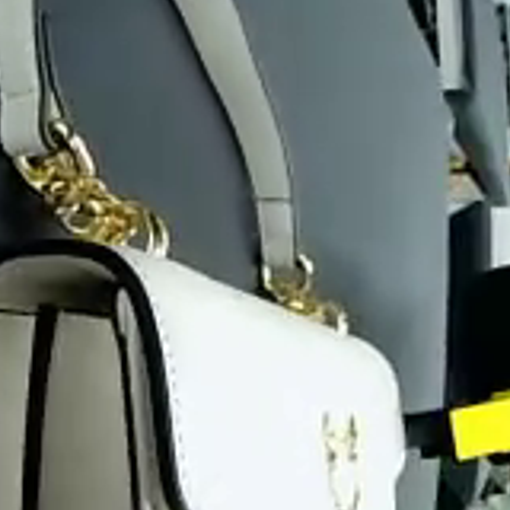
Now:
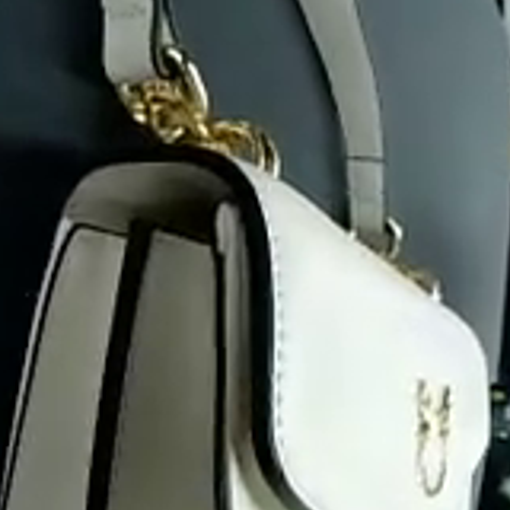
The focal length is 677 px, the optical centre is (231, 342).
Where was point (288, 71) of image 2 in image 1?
[194, 126]
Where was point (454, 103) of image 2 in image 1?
[378, 141]
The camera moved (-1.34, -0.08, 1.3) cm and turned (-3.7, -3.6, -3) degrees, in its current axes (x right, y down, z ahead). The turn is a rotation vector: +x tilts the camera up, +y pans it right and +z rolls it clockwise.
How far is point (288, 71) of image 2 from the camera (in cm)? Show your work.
Match in image 1: (194, 126)
Lens distortion: too large to triangulate
Estimated depth ≈ 21.2 cm
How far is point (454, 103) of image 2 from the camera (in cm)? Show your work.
Match in image 1: (378, 141)
Lens distortion: too large to triangulate
Estimated depth ≈ 45.1 cm
